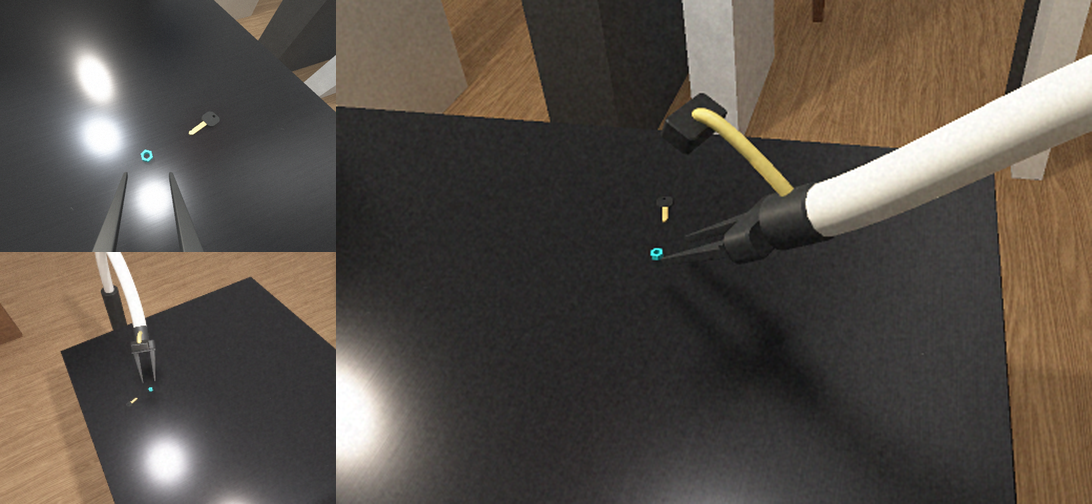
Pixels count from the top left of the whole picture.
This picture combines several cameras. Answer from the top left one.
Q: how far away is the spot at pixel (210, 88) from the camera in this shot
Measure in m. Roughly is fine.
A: about 0.24 meters
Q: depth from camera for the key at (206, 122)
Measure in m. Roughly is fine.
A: about 0.21 meters
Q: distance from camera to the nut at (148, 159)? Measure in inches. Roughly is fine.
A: about 7 inches
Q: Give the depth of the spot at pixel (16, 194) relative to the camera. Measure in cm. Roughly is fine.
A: about 15 centimeters
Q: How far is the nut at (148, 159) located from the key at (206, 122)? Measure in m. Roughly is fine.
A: about 0.09 meters
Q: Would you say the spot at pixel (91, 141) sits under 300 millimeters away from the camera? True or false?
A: true
